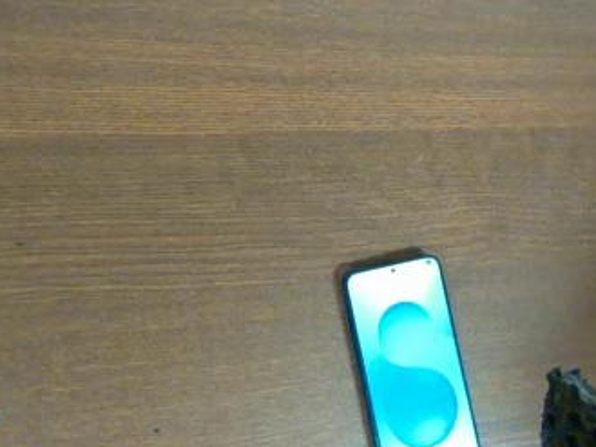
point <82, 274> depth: 37 cm
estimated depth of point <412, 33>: 46 cm
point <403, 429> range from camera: 42 cm
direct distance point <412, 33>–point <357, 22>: 5 cm
